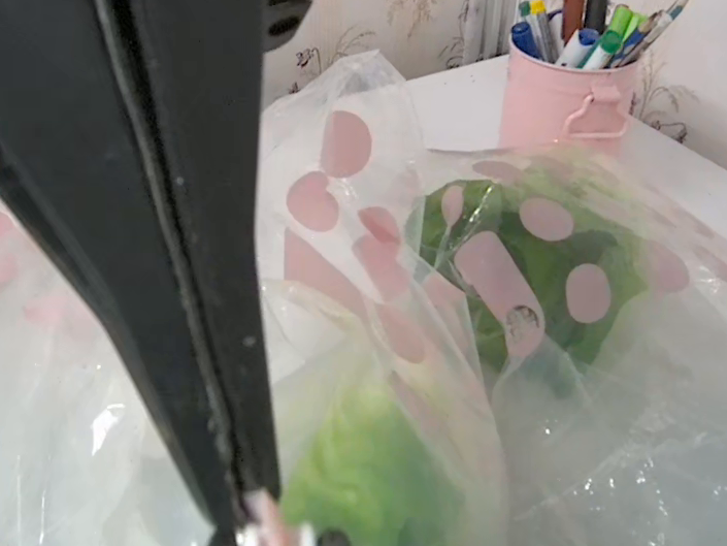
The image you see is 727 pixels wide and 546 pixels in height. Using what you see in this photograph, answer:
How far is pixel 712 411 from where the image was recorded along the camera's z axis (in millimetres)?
417

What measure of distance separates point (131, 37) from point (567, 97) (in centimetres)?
45.5

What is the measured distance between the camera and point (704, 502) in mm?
379

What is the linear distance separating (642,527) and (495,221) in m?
0.150

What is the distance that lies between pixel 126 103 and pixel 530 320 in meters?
0.283

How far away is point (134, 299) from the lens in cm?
8.6

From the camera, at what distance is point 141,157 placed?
0.271 feet

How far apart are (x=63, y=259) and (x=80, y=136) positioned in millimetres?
28

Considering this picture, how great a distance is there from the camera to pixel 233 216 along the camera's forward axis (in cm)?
8.8

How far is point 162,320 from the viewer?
8.8 centimetres

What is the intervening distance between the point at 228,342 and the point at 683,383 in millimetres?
393

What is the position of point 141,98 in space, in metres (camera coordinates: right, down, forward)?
(-0.028, -0.020, 0.081)

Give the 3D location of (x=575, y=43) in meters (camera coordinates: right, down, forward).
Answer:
(0.147, -0.153, 0.496)

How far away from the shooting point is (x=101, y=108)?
7.8cm

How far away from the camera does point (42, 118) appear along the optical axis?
7.6cm

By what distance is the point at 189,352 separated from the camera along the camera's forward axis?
90 millimetres

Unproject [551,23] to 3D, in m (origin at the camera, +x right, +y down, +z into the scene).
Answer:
(0.138, -0.177, 0.525)
